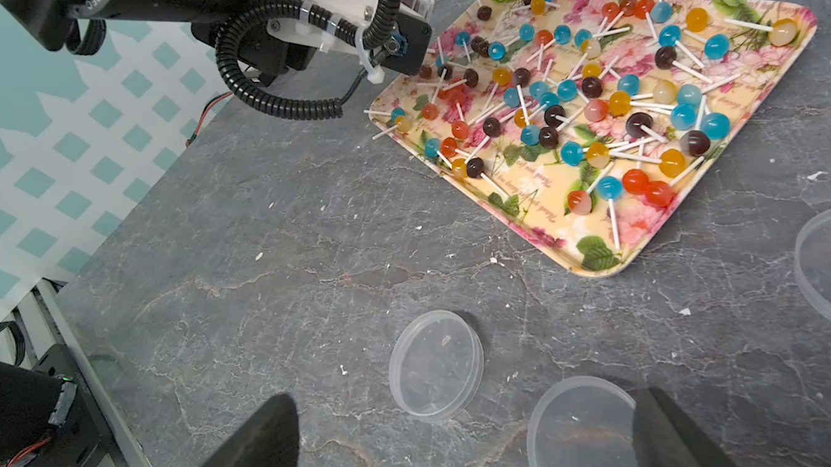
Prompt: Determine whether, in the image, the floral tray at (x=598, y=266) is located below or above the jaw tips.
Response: Above.

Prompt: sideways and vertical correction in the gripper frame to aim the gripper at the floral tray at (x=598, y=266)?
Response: Right 7.5 centimetres, then down 5.2 centimetres.

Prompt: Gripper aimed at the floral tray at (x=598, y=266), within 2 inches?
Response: No.

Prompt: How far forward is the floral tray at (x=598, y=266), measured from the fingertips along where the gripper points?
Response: About 12.9 centimetres.

